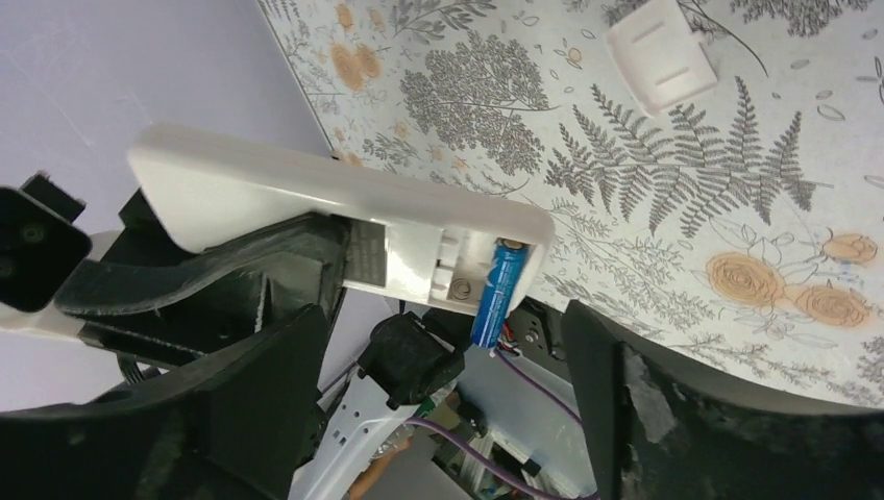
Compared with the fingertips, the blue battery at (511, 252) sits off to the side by 0.02 metres to the right.
